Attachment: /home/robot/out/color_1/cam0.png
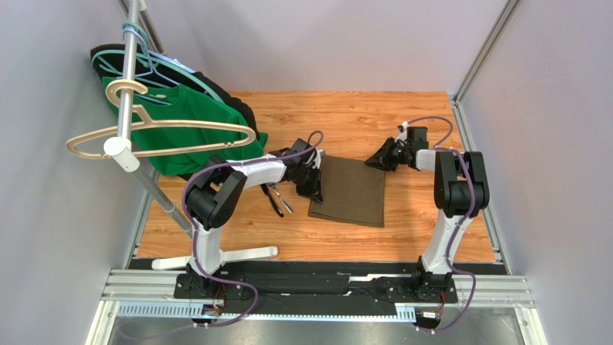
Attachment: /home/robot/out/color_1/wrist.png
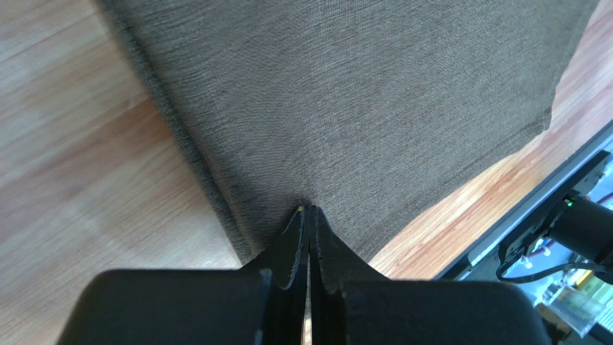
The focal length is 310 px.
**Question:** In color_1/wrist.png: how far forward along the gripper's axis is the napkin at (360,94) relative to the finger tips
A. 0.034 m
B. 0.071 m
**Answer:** A

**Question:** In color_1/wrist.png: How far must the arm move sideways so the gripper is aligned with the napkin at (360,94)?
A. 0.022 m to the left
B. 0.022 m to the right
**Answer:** B

